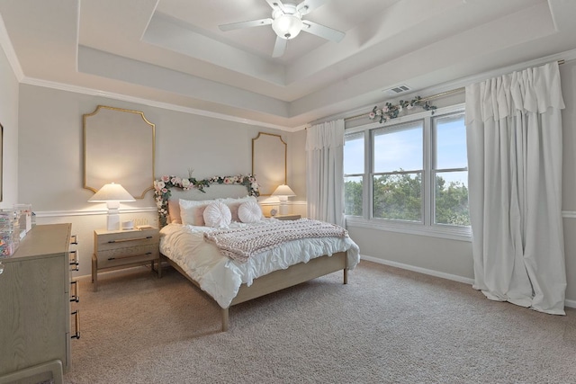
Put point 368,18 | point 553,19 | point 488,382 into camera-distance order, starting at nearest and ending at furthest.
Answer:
1. point 488,382
2. point 553,19
3. point 368,18

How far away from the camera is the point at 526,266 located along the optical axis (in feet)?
9.07

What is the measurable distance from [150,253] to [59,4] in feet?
8.76

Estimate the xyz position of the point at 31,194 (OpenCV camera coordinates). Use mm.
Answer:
(-3050, 32, 3172)

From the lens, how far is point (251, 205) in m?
4.16

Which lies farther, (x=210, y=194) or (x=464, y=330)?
(x=210, y=194)

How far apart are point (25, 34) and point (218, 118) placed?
259 cm

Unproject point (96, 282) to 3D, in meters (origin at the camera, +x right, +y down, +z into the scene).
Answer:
(-2.23, 1.06, 3.12)

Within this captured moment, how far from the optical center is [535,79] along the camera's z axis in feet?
8.99

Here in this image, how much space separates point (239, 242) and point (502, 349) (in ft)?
7.31

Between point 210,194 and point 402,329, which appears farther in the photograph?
point 210,194

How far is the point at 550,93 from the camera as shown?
8.75 ft

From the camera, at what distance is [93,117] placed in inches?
139

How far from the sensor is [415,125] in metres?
3.92

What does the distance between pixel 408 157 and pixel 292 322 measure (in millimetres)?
2944

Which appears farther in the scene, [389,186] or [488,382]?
[389,186]

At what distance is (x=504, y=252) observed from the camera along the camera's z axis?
291 cm

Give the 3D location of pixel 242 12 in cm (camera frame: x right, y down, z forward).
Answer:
(-50, -197, 293)

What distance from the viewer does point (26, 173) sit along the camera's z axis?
10.3 ft

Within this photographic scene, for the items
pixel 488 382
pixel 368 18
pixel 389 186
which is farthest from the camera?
pixel 389 186

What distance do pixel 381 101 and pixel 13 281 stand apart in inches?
172

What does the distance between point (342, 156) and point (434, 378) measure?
11.5 feet

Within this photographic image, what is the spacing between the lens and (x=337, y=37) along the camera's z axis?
2721 mm
